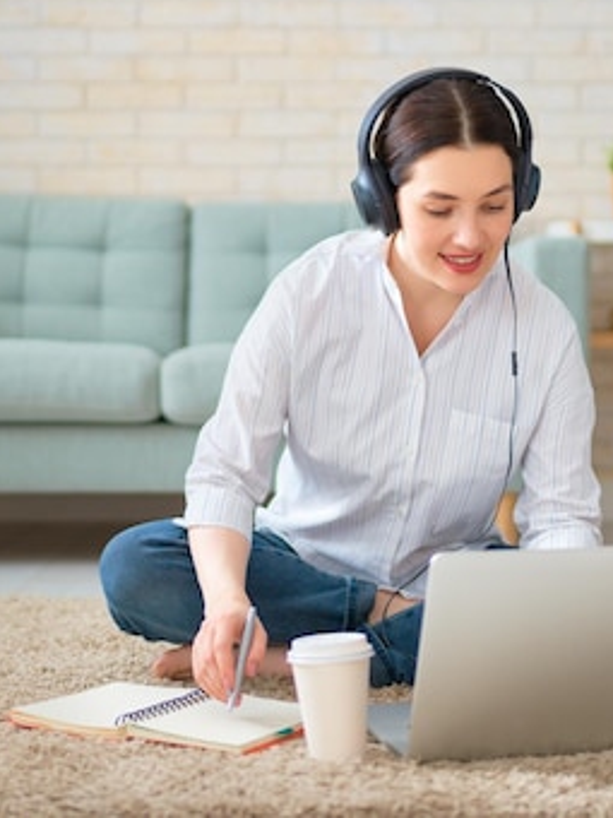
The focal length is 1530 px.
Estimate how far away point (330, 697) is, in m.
1.500
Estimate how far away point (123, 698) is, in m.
1.668
